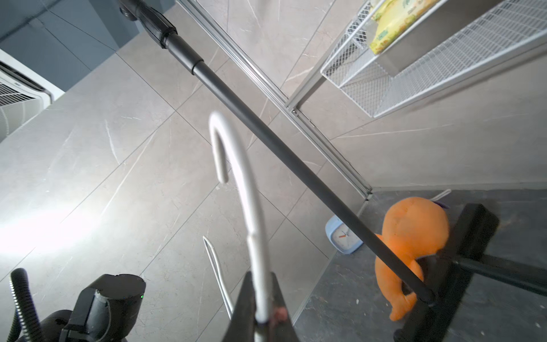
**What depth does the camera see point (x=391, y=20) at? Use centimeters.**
22.0

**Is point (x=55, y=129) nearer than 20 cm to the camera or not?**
No.

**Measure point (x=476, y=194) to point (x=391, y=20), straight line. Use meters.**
0.407

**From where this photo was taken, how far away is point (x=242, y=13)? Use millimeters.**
535

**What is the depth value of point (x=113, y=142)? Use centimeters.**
56.6

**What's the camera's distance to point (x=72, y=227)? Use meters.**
0.525

